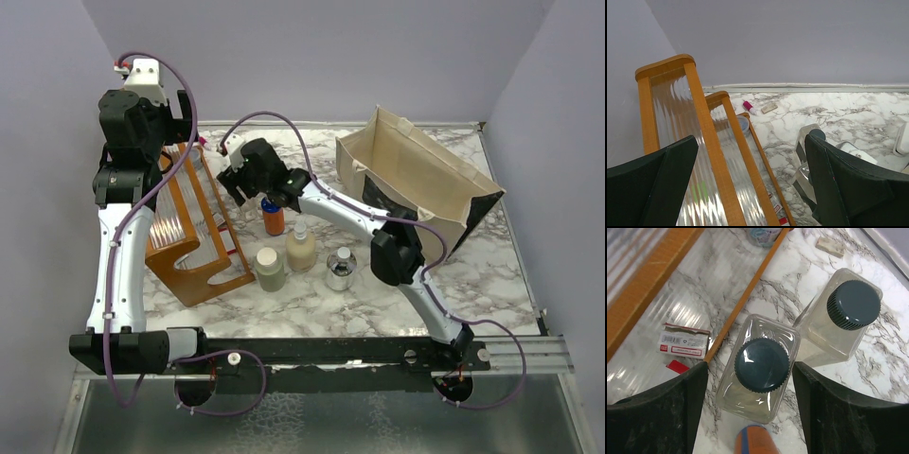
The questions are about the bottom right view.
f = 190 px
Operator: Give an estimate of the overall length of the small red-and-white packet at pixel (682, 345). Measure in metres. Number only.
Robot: 0.072
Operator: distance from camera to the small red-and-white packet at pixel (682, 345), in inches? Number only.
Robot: 10.6
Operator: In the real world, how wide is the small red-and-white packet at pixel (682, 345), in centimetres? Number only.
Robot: 4.4
